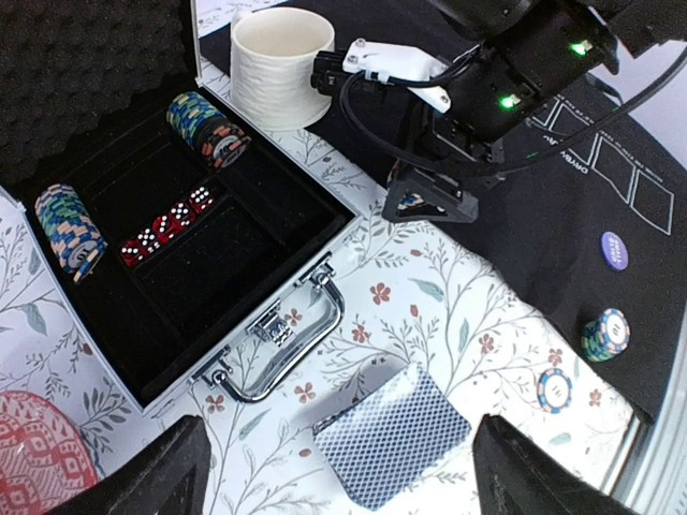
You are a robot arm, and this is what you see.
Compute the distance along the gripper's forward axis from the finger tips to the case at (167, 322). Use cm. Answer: 11.9 cm
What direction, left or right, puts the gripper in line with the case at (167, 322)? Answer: left
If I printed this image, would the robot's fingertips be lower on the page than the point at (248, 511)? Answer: no
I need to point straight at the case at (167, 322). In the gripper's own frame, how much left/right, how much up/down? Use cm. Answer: left by 11.7 cm, down by 5.1 cm
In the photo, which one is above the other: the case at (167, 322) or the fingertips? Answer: the case at (167, 322)
